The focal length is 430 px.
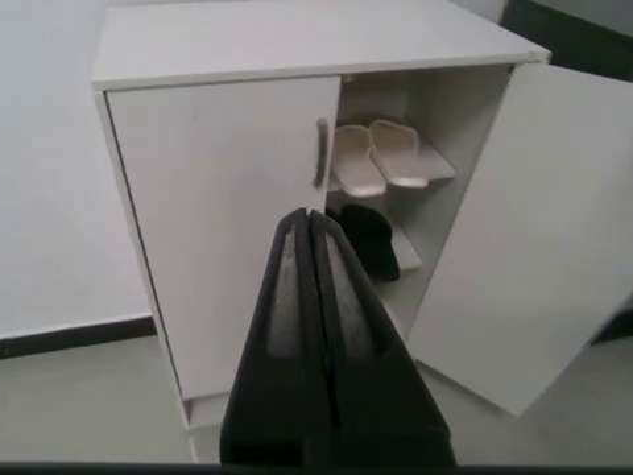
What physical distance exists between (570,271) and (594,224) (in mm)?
86

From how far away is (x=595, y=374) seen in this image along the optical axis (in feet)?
4.12

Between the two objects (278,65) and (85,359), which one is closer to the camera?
(278,65)

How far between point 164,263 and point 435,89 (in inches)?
21.83

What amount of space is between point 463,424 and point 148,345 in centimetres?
82.0

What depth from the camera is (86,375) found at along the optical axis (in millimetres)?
1020

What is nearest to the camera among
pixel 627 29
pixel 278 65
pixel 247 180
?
pixel 278 65

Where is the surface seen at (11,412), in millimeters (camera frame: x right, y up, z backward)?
(-718, -412, -935)

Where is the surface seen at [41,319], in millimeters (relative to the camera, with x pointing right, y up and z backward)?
(-671, -201, -983)

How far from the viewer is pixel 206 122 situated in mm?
475

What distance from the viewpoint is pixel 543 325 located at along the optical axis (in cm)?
76.3

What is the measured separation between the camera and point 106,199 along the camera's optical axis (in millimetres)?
826

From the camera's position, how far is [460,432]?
106.5cm

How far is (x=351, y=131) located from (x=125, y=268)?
1.956ft

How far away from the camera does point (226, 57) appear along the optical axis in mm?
468

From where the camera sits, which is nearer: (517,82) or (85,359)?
(517,82)

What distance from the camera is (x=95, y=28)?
2.081 ft

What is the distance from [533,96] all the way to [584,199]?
163mm

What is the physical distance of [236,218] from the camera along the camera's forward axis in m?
0.58

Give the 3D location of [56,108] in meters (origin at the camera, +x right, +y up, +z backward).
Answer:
(-0.441, 0.218, -0.689)

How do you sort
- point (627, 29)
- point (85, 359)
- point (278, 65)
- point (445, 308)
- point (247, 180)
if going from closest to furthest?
1. point (278, 65)
2. point (247, 180)
3. point (627, 29)
4. point (445, 308)
5. point (85, 359)

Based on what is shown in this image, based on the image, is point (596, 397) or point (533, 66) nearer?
point (533, 66)

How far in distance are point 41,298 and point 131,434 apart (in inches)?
14.89
